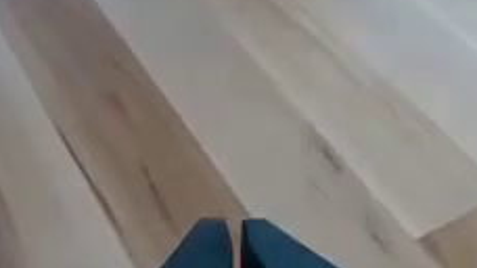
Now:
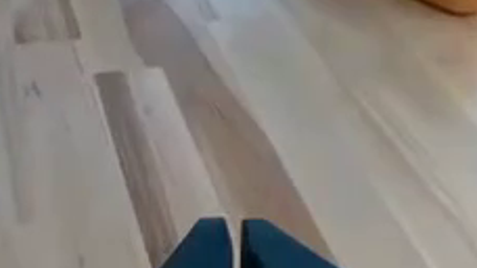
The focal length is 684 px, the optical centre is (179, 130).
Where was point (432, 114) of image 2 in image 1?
out of view
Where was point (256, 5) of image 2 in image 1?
out of view
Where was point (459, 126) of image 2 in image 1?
out of view
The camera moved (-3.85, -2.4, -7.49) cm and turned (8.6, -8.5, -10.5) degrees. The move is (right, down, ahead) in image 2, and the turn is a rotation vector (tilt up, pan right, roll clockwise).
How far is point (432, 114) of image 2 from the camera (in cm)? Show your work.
In image 1: out of view, so can't triangulate
Depth by eye ~ 42.0 cm
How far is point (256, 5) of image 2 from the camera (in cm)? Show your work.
In image 1: out of view, so can't triangulate
Depth by eye ~ 50.3 cm
